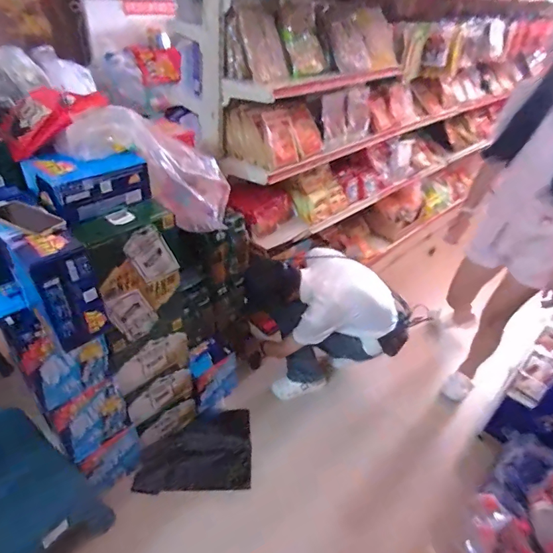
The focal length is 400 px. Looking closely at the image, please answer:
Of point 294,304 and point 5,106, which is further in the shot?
point 294,304

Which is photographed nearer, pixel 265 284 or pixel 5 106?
pixel 5 106

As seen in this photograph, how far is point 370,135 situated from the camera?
6.718 ft

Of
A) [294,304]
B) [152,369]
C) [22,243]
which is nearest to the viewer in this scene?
[22,243]

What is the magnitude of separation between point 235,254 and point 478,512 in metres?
1.217

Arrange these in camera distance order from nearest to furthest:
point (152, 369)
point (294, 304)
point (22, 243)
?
point (22, 243), point (152, 369), point (294, 304)

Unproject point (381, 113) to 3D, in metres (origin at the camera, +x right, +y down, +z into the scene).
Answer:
(0.580, -0.903, 2.200)

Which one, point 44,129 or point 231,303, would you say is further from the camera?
point 231,303

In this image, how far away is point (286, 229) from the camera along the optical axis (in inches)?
75.56

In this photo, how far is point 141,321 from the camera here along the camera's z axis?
4.216ft

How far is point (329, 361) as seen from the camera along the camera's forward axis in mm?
1955

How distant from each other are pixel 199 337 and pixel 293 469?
779 millimetres

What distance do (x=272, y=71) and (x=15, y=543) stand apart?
178.7 centimetres

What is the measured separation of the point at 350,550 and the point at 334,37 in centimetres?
219.9

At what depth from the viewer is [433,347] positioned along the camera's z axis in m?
2.257

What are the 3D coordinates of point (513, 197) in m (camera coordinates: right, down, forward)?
(0.874, -0.290, 1.469)

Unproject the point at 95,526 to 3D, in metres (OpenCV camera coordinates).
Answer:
(-0.556, 0.770, 1.226)

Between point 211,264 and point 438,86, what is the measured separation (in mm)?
1929

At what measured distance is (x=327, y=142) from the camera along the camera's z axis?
5.930ft

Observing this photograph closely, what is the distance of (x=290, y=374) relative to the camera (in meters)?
1.927

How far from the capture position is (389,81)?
1.954 metres

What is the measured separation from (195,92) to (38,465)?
1.623 m

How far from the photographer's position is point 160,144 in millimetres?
1247
